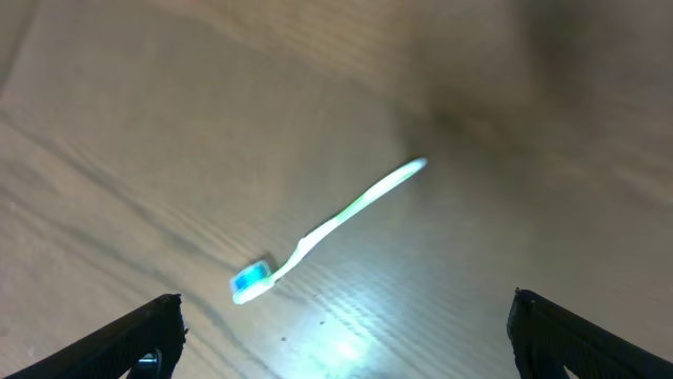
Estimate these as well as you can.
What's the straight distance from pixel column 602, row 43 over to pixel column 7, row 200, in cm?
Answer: 58
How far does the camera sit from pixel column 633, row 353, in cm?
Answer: 6
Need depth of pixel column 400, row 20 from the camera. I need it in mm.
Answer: 272
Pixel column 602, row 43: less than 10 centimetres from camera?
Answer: No.
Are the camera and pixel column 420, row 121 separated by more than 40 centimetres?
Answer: No.
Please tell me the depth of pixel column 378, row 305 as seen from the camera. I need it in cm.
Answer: 26
